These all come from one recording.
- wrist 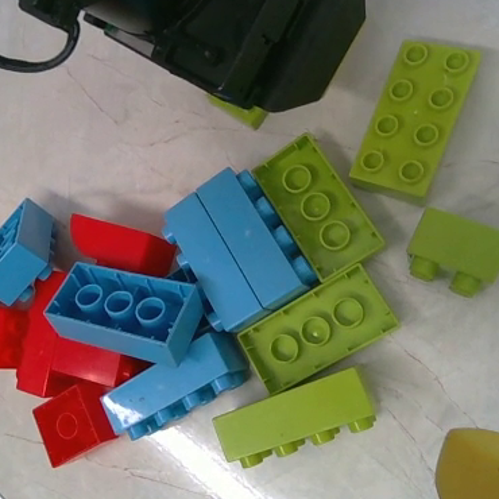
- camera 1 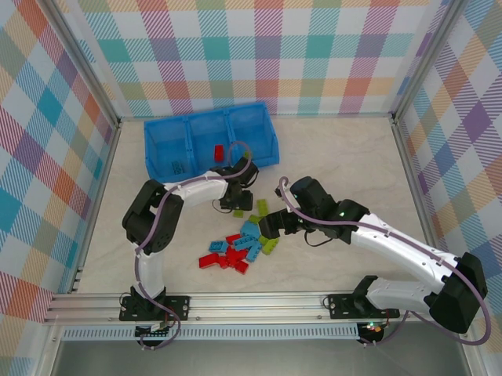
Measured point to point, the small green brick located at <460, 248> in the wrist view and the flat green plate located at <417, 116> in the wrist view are 6 cm apart.
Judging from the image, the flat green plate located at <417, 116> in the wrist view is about 7 cm long.
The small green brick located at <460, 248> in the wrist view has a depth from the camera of 19 cm.
